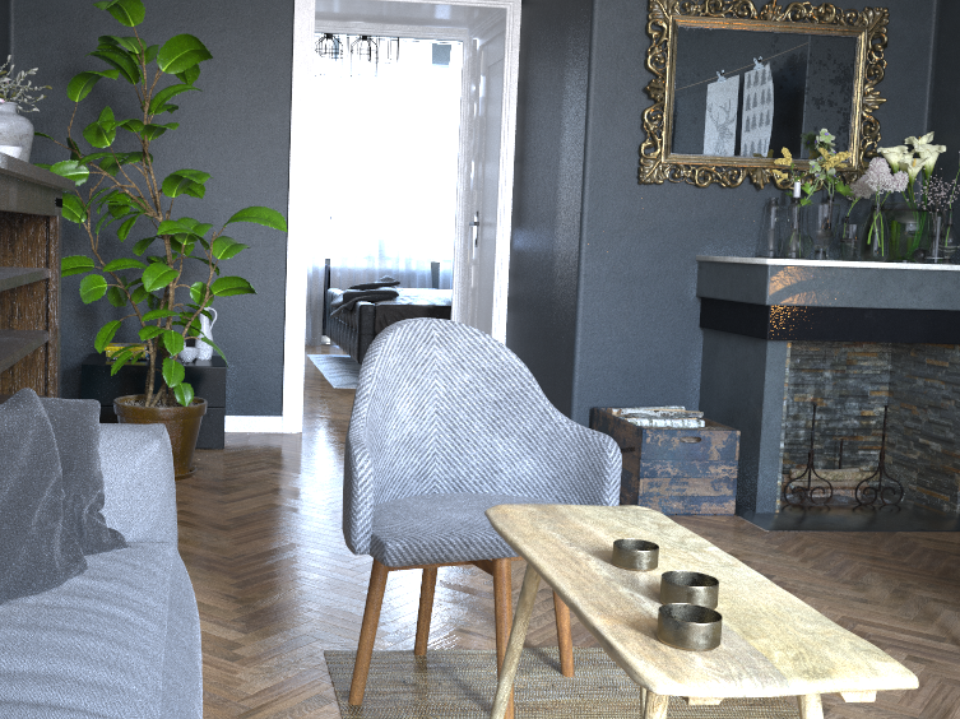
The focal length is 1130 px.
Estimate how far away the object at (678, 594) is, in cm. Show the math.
Edges: (642, 539), (709, 650)
Physical size ≈ 16.6 cm
Size in pixels = √((709 - 642)² + (650 - 539)²) = 130 px
Depth = focal length · physical size / size in pixels = 1130 · 16.6 / 130 = 144.3 cm
